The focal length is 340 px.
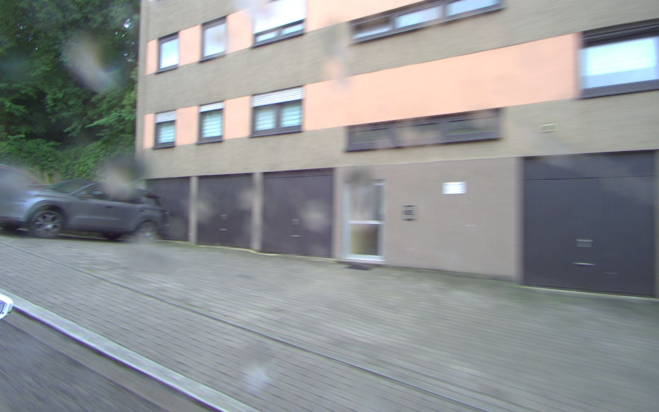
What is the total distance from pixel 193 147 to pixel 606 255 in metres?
11.5

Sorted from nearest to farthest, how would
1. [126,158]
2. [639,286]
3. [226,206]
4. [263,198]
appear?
1. [639,286]
2. [263,198]
3. [226,206]
4. [126,158]

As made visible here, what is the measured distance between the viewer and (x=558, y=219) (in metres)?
6.80

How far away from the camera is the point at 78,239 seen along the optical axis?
32.9ft

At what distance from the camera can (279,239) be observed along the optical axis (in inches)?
386

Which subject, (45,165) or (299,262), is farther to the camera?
(45,165)

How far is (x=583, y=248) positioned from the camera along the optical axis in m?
6.59

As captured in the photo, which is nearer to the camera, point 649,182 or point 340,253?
point 649,182

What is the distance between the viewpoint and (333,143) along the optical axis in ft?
29.6

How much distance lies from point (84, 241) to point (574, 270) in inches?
467

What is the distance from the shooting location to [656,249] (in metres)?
6.10

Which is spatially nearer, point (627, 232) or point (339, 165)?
point (627, 232)

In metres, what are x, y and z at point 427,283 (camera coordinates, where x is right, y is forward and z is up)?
(1.97, 6.91, -1.34)

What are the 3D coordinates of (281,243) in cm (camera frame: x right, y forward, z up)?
(-143, 976, -77)

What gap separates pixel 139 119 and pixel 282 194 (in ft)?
23.4

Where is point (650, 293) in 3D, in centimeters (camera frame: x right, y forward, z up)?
(579, 612, -136)

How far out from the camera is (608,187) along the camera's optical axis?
253 inches

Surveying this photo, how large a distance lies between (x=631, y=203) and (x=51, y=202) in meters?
12.3

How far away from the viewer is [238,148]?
1052 cm

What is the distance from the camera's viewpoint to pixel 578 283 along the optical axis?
659cm

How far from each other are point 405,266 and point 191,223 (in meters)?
7.30

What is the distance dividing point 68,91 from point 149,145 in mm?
8344

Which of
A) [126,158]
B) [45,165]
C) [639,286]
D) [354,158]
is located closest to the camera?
[639,286]
